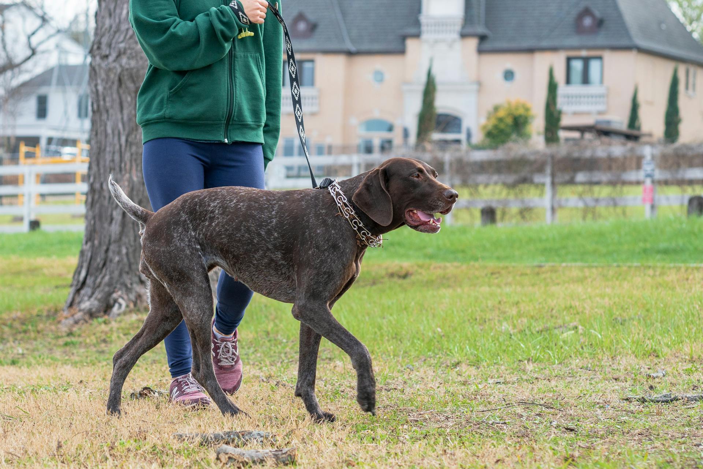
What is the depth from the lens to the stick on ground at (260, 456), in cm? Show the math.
Edge pixels: (216, 455), (295, 459)
Physical span across the line of sight ~ 31.4 cm
Span in pixels = sqrt((295 - 216)**2 + (459 - 455)**2) = 79 px
Focal length ~ 760 px
Depth = focal length * physical span / span in pixels = 760 * 31.4 / 79 = 302.1 cm
